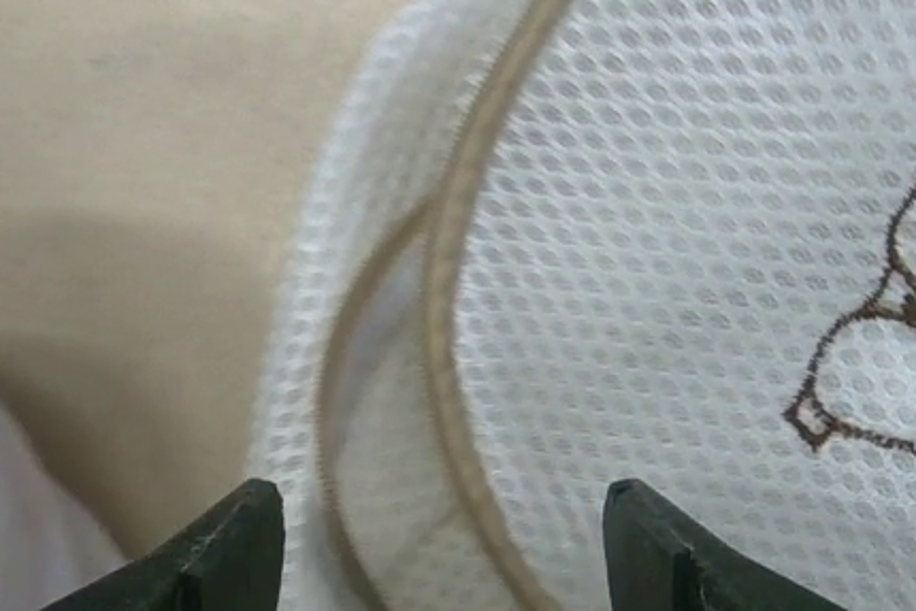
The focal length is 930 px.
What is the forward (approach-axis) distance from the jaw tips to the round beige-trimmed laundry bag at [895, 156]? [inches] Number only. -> 1.6
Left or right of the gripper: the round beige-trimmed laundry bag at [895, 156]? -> right
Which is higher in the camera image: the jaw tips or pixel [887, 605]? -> the jaw tips
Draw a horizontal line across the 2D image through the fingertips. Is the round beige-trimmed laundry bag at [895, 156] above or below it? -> above
